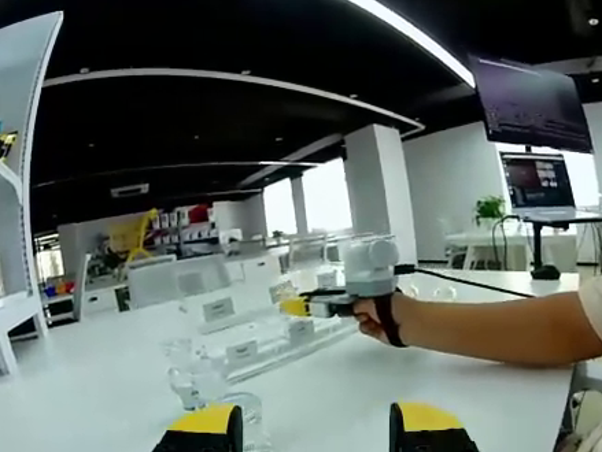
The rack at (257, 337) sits 41.6 cm from the camera.
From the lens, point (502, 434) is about 16.0 cm away.
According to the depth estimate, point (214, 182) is 586.0 cm from the camera.
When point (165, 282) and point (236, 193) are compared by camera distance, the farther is point (236, 193).
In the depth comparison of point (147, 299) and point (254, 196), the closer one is point (147, 299).
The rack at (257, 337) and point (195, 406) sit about 15.4 cm from each other.
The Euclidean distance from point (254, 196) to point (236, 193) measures 38.1 cm.
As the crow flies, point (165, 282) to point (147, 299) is 10.9 cm.
